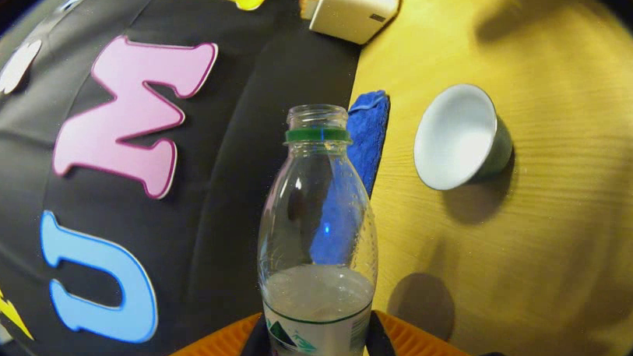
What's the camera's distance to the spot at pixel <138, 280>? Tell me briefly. Roughly 39.4 centimeters.
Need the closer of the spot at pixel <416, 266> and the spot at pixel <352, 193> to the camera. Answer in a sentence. I'd say the spot at pixel <352, 193>.
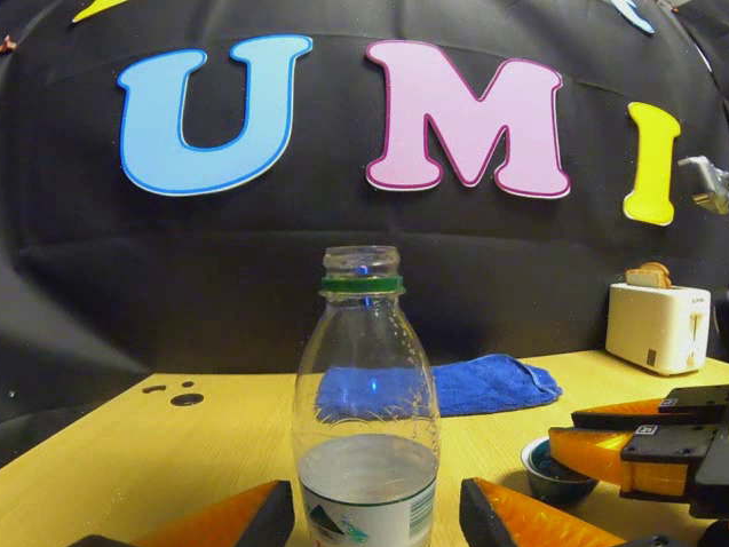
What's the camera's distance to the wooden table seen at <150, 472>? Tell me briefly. Roughly 28.8 centimeters.
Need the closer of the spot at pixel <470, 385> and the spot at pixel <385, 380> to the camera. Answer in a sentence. I'd say the spot at pixel <385, 380>.
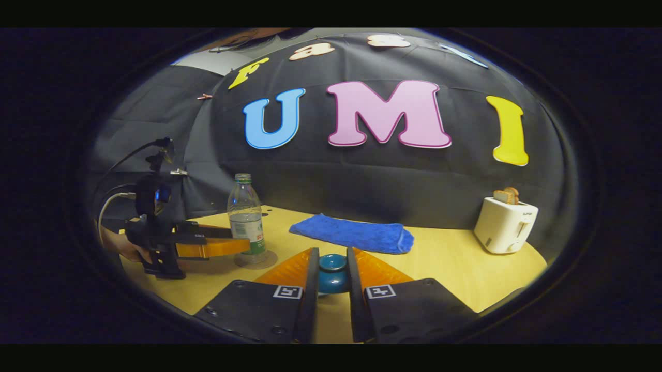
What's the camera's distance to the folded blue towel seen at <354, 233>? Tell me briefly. Roughly 43.4 centimeters.
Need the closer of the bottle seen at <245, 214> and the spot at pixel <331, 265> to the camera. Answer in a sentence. I'd say the spot at pixel <331, 265>.
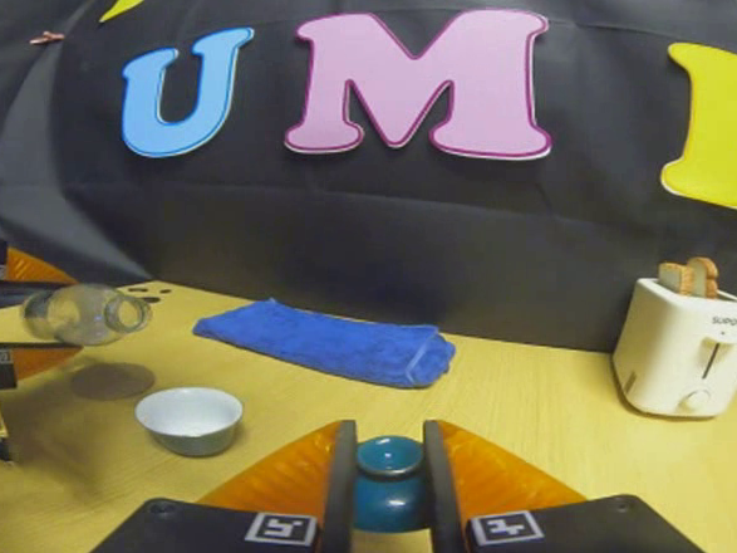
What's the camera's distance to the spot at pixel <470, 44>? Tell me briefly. Roughly 39.4 centimeters.
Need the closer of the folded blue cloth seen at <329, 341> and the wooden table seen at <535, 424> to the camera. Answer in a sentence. I'd say the wooden table.
